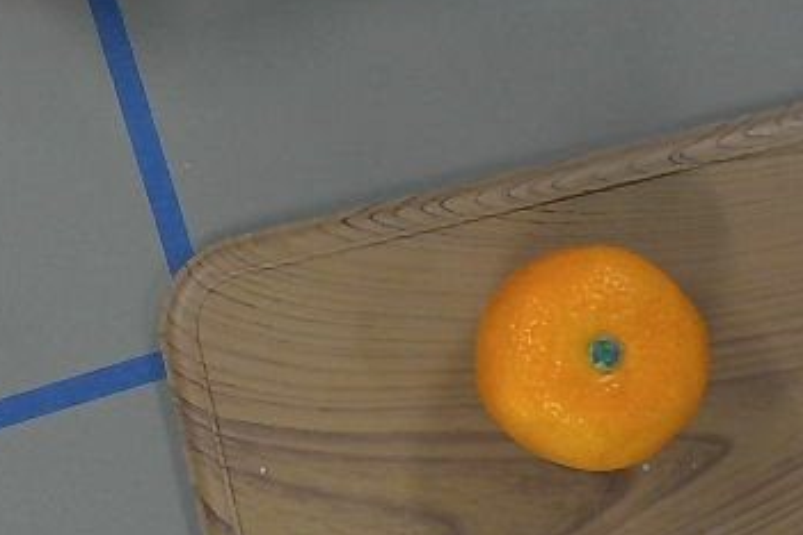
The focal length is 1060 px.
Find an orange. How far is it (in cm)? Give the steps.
Position in the image: (589, 348)
Opposite edges: (476, 358), (708, 358)
Size in the image = 708 - 476 = 232 px
Real size ~ 6.9 cm
Distance = focal length * real size / size in the image = 1060 * 6.9 / 232 = 31.5 cm
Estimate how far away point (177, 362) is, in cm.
37.0
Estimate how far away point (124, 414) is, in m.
0.377
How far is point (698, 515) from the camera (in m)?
0.362
